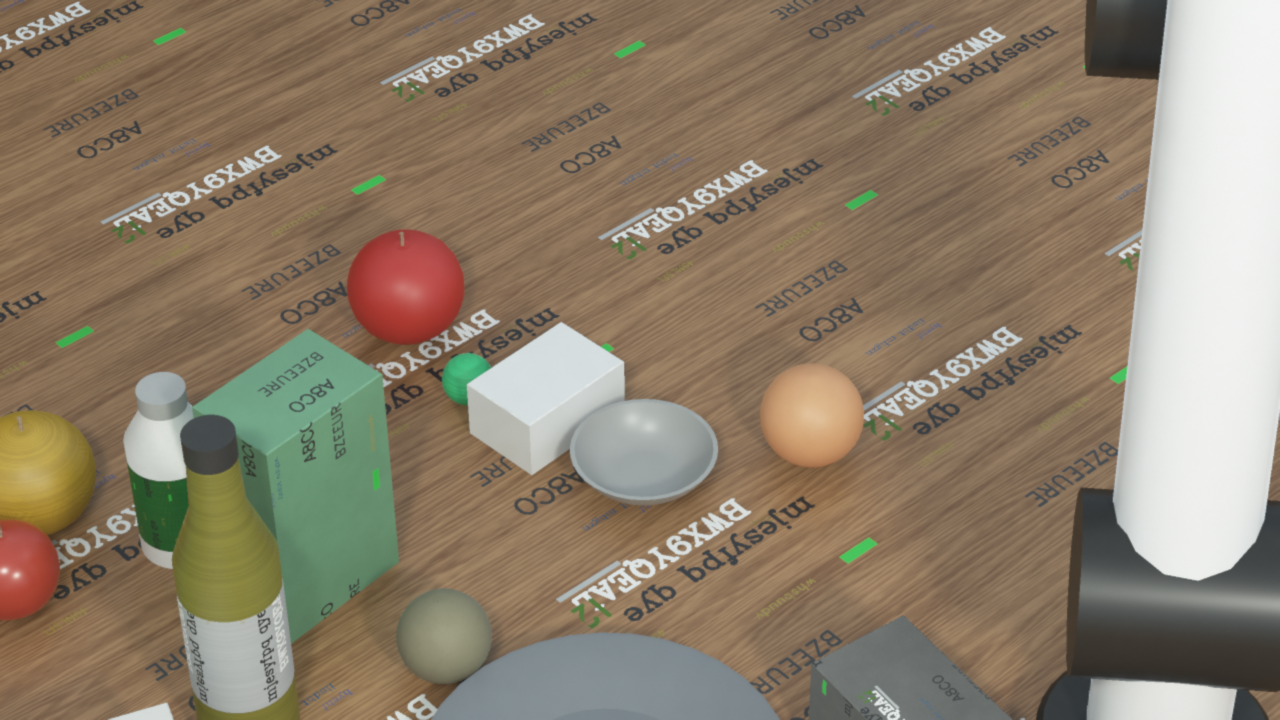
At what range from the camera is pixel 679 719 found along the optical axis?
173.4 centimetres

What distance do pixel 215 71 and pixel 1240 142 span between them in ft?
3.354

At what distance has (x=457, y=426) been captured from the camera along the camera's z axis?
1937 mm

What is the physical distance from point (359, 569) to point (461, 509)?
0.311 ft

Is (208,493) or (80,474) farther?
(80,474)

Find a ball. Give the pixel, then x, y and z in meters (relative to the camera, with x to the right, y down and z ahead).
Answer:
(462, 375), at (-0.116, 0.010, 1.929)

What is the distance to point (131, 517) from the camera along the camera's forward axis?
1.875 meters

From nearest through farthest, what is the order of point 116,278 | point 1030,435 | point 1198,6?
point 1198,6 < point 1030,435 < point 116,278

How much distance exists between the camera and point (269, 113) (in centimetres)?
219.9

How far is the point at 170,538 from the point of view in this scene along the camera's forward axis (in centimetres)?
182.2

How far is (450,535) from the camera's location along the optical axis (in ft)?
6.104

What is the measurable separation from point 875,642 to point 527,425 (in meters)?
0.303

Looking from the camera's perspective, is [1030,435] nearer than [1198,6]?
No

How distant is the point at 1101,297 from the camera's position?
2030 mm

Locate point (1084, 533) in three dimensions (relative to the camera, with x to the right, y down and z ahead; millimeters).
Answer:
(237, 92, 1571)

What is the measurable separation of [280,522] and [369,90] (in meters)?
0.577

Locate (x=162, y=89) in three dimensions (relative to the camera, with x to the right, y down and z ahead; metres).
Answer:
(-0.360, -0.204, 2.224)

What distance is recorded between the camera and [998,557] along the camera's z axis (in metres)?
1.841
